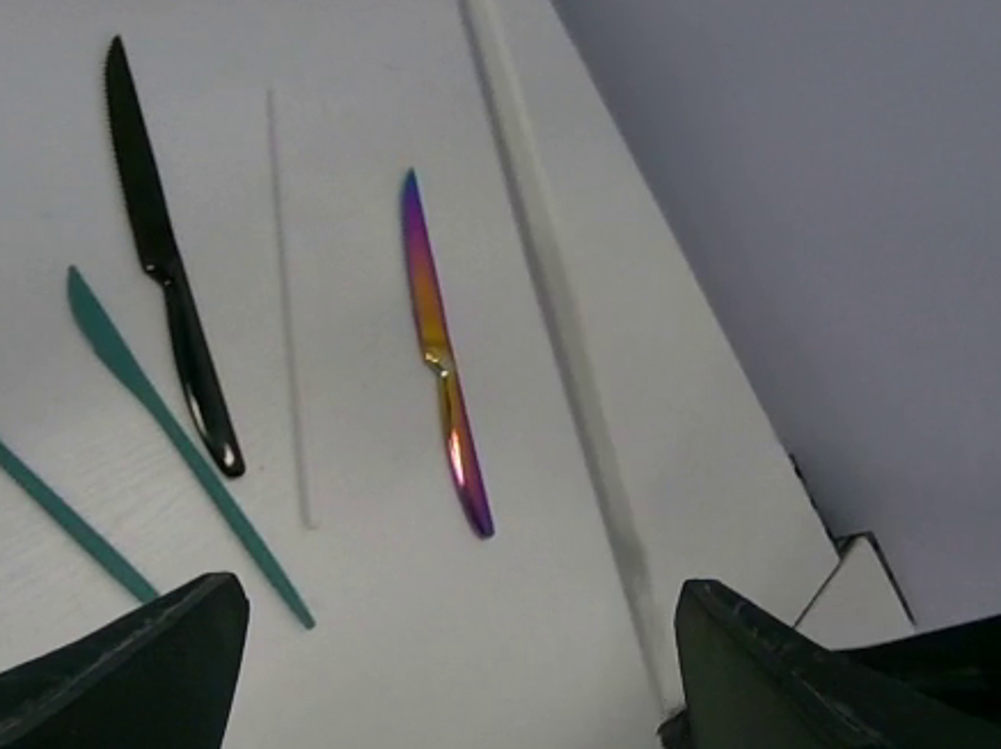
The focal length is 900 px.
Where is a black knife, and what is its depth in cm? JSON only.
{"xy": [170, 273], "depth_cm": 40.4}
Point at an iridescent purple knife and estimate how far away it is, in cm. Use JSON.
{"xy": [445, 367], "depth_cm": 49.2}
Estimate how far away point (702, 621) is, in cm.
13.2
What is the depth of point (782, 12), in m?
0.588
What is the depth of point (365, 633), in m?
0.430
